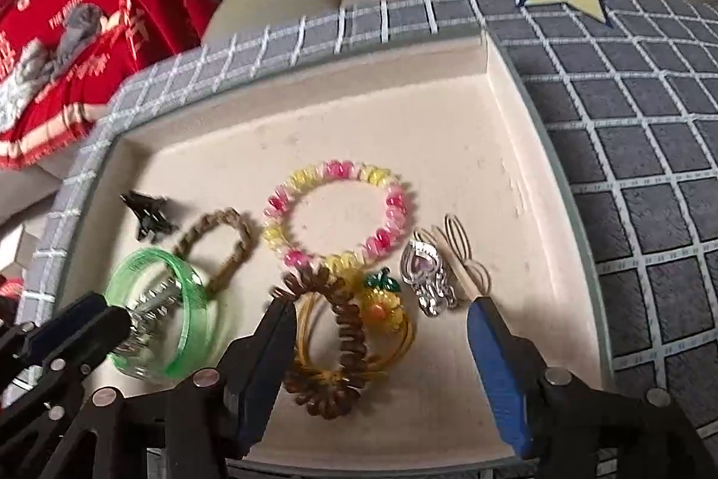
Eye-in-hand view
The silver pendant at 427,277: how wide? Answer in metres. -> Just about 0.02 m.
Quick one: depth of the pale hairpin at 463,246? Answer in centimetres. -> I'd estimate 16 cm.
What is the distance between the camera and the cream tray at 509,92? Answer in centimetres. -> Roughly 17 cm from the viewpoint.
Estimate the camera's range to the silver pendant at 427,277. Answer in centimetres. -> Around 15 cm.
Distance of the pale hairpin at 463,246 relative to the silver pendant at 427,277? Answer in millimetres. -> Around 23 mm.
